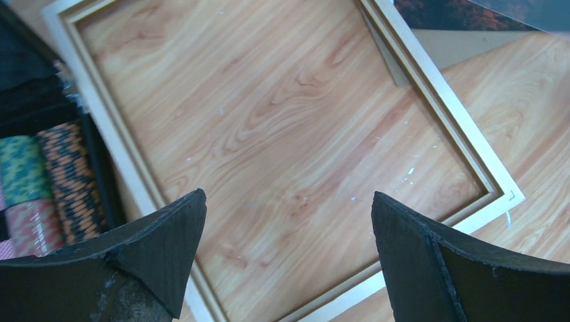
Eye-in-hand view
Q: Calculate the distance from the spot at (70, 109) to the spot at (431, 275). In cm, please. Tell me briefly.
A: That's roughly 35.2 cm.
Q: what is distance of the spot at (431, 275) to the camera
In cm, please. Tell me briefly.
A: About 8.8 cm from the camera.
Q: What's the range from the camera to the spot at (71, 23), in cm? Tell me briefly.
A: Approximately 35.1 cm.
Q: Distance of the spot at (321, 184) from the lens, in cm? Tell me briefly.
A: The camera is 31.4 cm from the spot at (321, 184).
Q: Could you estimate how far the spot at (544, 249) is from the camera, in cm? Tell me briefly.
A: Close to 29.7 cm.
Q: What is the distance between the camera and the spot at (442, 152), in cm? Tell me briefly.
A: Roughly 31.6 cm from the viewpoint.
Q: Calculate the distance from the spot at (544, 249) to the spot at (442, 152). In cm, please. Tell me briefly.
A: Close to 14.1 cm.
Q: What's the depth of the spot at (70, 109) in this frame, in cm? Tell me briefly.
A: Around 29.6 cm.
